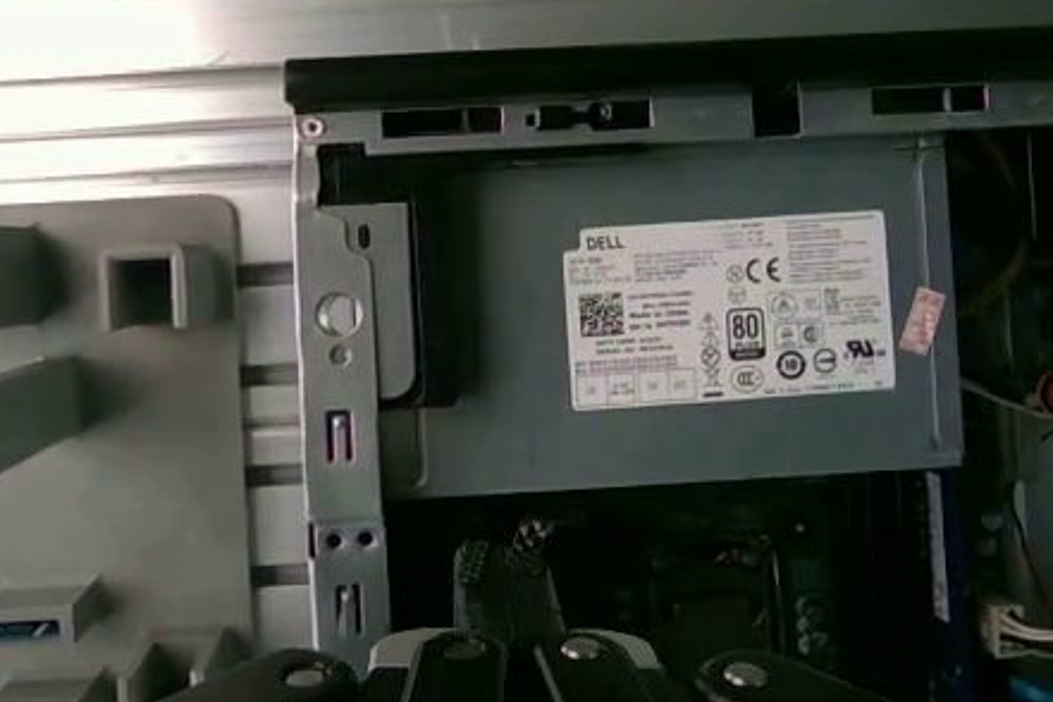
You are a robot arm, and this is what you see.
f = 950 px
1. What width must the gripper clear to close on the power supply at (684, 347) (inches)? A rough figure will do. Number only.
3
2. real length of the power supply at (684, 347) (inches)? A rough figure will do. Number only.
5
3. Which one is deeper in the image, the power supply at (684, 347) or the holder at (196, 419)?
holder
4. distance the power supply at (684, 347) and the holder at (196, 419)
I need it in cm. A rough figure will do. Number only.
22
